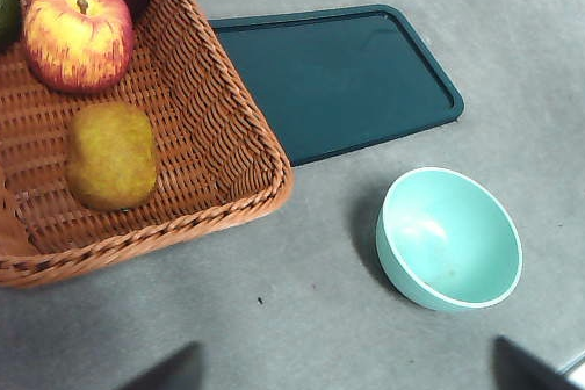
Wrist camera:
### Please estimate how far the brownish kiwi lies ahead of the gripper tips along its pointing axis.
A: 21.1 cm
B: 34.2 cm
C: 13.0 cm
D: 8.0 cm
A

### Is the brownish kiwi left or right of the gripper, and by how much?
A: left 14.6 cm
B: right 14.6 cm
A

